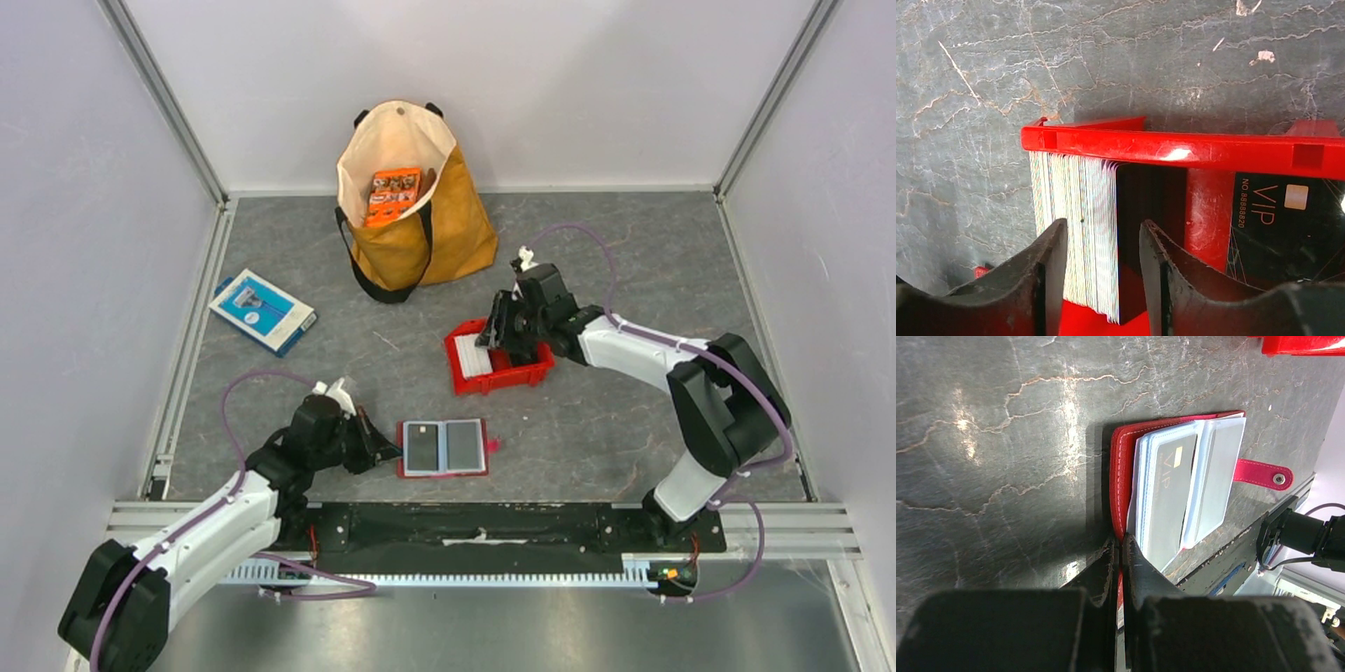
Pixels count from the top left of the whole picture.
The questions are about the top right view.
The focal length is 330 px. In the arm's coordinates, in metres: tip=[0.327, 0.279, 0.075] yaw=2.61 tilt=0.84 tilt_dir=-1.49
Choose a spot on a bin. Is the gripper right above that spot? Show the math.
Bin: at (1176, 149)
Going straight down, the gripper lands at: (1110, 222)
Error right in the image ≈ 0.040 m
Error up in the image ≈ 0.039 m
Image right, in the arm's axes = (cos(yaw), sin(yaw)) = (cos(2.61), sin(2.61)) = (-0.862, 0.507)
Image up, in the arm's axes = (-sin(yaw), cos(yaw)) = (-0.507, -0.862)
Move = error right × image right + error up × image up = 0.040 × (-0.862, 0.507) + 0.039 × (-0.507, -0.862) = (-0.054, -0.013) m
New position = tip + move = (0.327, 0.279) + (-0.054, -0.013) = (0.273, 0.266) m
Distance to move = √((-0.054)² + (-0.013)²) = 0.056 m
Lined up (within 0.02 m)? 0.056 ≥ 0.02, so no
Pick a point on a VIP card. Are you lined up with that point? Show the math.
VIP card: at (1284, 229)
Going straight down, the gripper lands at: (1110, 222)
Error right in the image ≈ 0.071 m
Error up in the image ≈ 0.001 m
Image right, in the arm's axes = (cos(yaw), sin(yaw)) = (cos(2.61), sin(2.61)) = (-0.862, 0.507)
Image up, in the arm's axes = (-sin(yaw), cos(yaw)) = (-0.507, -0.862)
Move = error right × image right + error up × image up = 0.071 × (-0.862, 0.507) + 0.001 × (-0.507, -0.862) = (-0.062, 0.035) m
New position = tip + move = (0.327, 0.279) + (-0.062, 0.035) = (0.265, 0.314) m
Distance to move = √((-0.062)² + 0.035²) = 0.071 m
Lined up (within 0.02 m)? 0.071 ≥ 0.02, so no
